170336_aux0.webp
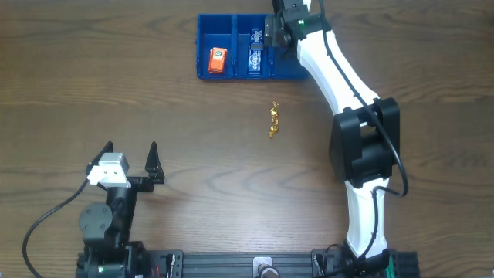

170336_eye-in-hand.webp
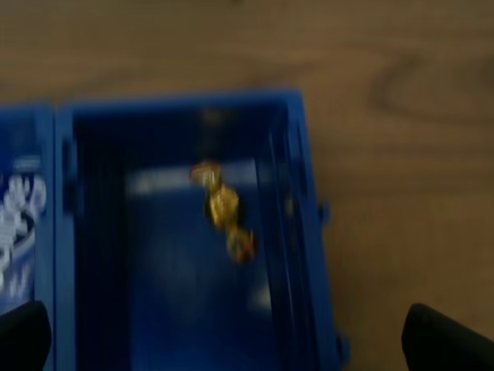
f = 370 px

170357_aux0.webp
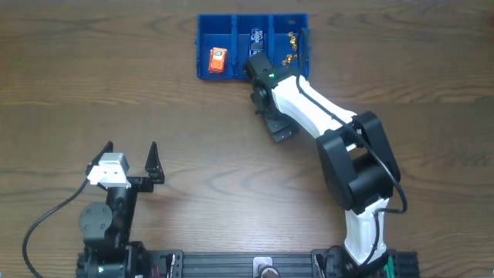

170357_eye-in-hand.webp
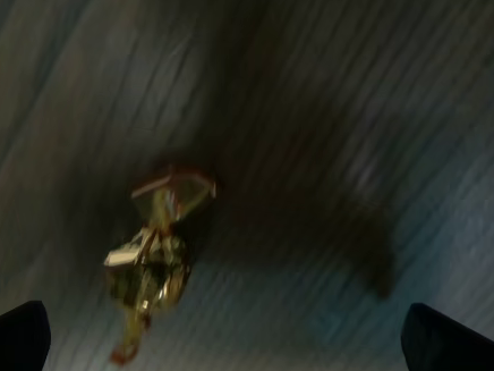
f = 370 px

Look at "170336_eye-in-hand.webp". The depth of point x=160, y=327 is 0.203m.
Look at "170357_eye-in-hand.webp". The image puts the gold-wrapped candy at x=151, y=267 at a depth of 0.098m.
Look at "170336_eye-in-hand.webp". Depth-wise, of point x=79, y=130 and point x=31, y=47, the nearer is point x=79, y=130.
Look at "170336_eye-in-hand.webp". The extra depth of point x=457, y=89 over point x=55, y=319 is 0.142m.
